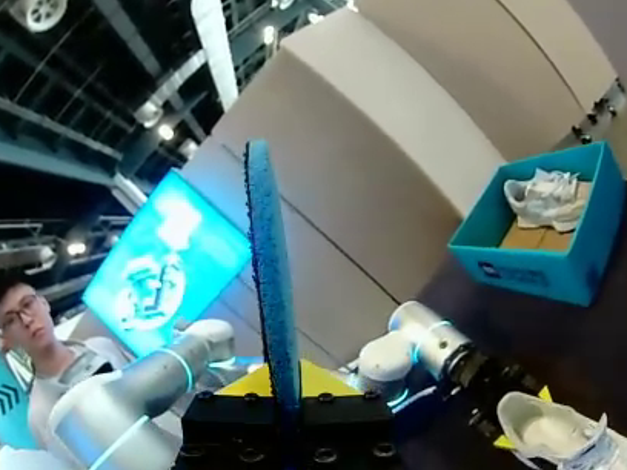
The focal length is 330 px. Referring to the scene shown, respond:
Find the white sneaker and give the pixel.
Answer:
(577,444)

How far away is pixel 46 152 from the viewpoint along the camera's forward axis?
4.282 m

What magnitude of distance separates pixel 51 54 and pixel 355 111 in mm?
4995

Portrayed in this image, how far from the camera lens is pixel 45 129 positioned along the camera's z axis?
409.6 cm

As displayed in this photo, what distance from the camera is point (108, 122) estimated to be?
18.267 ft

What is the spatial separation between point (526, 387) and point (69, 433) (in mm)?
637

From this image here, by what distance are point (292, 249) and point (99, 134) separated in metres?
6.057

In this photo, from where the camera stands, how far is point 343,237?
200.1cm

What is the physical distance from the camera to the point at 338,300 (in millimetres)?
2086

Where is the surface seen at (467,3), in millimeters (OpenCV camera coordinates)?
(1068, -1549, 1582)

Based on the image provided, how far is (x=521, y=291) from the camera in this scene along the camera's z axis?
596 millimetres

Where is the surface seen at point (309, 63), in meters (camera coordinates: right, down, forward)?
(-0.008, -0.931, 1.588)

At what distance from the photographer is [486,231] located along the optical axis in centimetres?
77.5

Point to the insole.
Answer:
(269, 263)

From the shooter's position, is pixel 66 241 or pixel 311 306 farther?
pixel 66 241

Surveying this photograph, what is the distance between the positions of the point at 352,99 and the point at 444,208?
807 mm

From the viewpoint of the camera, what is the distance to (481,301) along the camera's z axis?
701mm

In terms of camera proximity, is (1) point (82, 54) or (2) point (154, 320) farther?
(1) point (82, 54)
